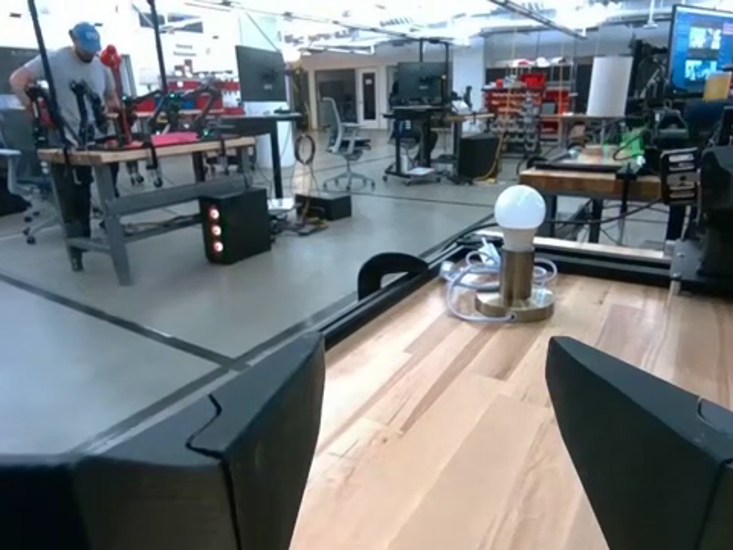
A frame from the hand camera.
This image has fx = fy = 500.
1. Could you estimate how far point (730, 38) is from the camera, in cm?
178.3 centimeters
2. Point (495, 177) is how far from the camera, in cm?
496.6 centimeters
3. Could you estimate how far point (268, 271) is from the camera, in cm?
311.8 centimeters
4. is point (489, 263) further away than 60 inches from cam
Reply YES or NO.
NO
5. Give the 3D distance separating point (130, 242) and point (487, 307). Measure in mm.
3439 millimeters
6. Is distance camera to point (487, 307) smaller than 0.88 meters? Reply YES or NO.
YES
